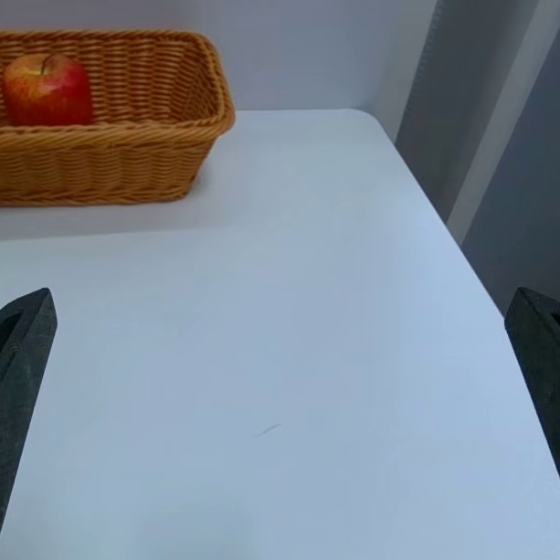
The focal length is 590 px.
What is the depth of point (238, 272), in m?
0.475
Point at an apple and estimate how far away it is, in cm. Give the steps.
Pixel: (46, 79)
Endpoints: (2, 89), (89, 89)
Size in the image = 89 - 2 = 87 px
Actual size ≈ 7.3 cm
Depth = focal length · actual size / size in the image = 590 · 7.3 / 87 = 49.5 cm
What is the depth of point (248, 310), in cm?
44.8
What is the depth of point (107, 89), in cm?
58.1
